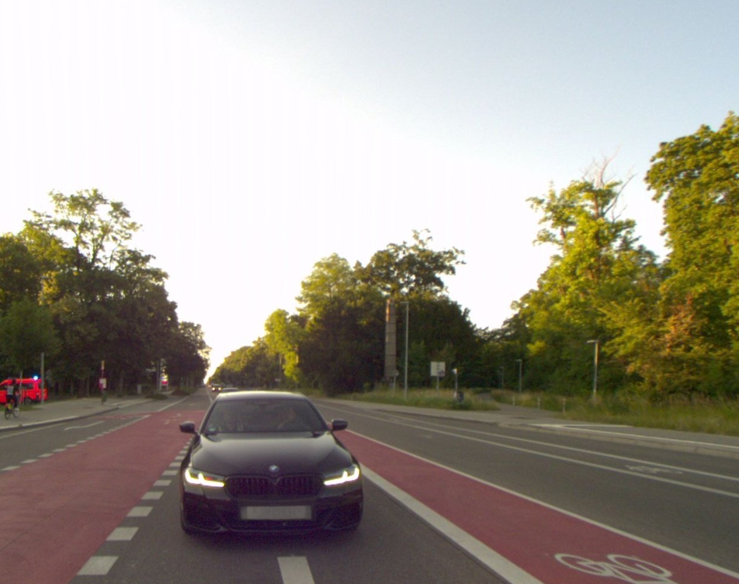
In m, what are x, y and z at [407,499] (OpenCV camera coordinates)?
(0.51, 2.95, 7.74)

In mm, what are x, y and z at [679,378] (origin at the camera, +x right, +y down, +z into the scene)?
(16006, 5004, 33940)

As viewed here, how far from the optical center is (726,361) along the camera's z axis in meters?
32.8

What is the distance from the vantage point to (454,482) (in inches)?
376

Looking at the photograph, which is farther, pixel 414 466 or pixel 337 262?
pixel 337 262

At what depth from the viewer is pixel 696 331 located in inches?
1416

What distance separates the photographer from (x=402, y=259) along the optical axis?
7326 cm

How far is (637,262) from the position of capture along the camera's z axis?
6144 centimetres

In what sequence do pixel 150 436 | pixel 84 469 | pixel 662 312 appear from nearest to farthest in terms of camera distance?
pixel 84 469 → pixel 150 436 → pixel 662 312

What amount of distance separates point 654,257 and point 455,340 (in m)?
19.3

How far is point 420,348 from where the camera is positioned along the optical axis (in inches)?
2485

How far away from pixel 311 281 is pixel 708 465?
6930 centimetres

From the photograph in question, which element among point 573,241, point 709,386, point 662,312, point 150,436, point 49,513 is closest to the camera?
point 49,513

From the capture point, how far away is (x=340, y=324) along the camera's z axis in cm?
6819

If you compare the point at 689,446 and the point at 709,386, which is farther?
the point at 709,386

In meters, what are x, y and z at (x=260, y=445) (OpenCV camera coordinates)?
(-1.27, 1.75, 6.04)

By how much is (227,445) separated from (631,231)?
208ft

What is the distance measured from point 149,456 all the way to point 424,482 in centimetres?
631

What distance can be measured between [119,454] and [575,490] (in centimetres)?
939

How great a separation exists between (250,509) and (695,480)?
32.1ft

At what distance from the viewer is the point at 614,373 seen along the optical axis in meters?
38.0

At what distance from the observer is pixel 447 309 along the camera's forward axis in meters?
68.0

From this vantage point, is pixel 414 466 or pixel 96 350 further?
pixel 96 350
